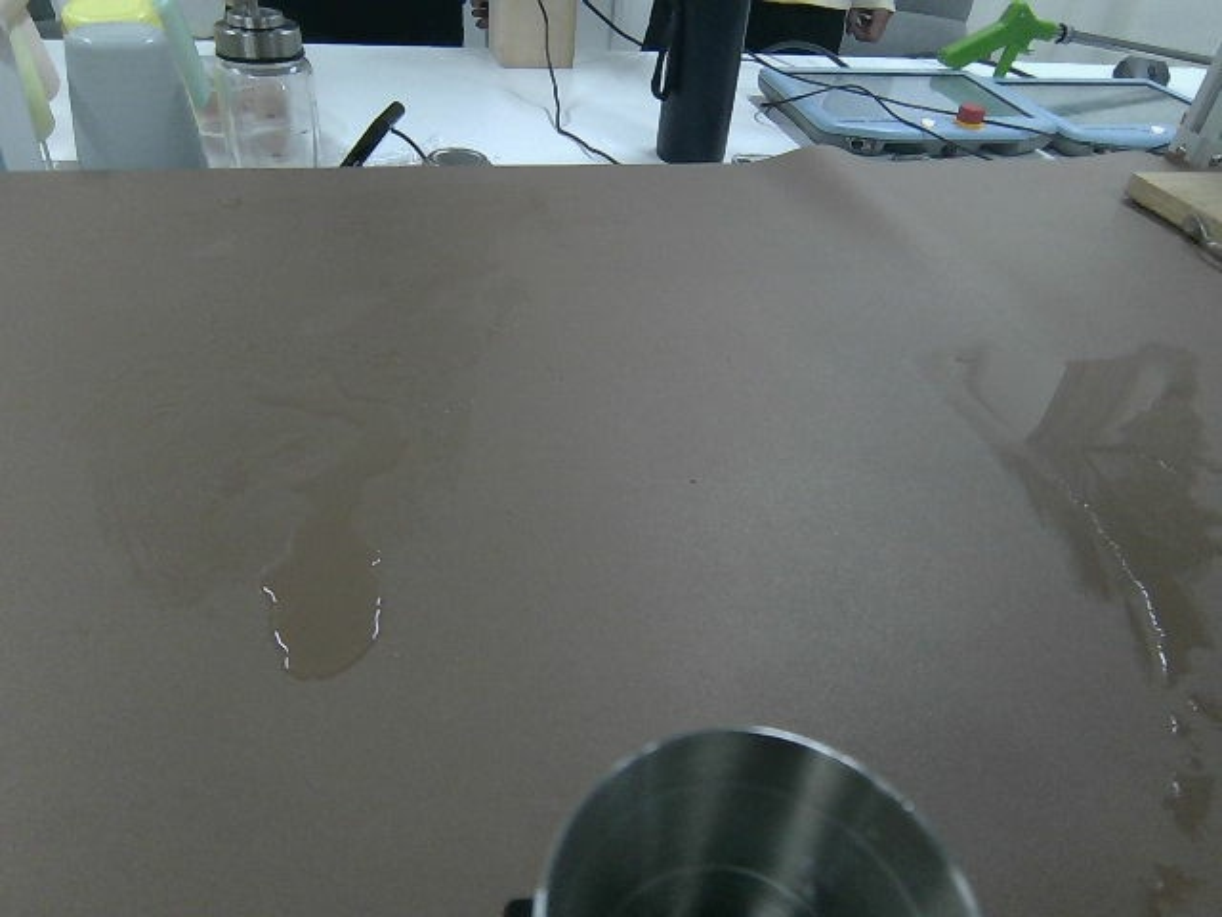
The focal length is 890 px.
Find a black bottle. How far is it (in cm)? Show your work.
Pixel: (697, 65)
Edge pixels: (656, 72), (735, 85)
Span in the image = sqrt((735 - 656)^2 + (85 - 72)^2) = 80 px
True span ≈ 7.7 cm
Depth = focal length * true span / span in the image = 890 * 7.7 / 80 = 85.7 cm
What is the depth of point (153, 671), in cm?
24.6
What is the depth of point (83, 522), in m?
0.29
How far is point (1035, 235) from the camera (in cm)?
55.9
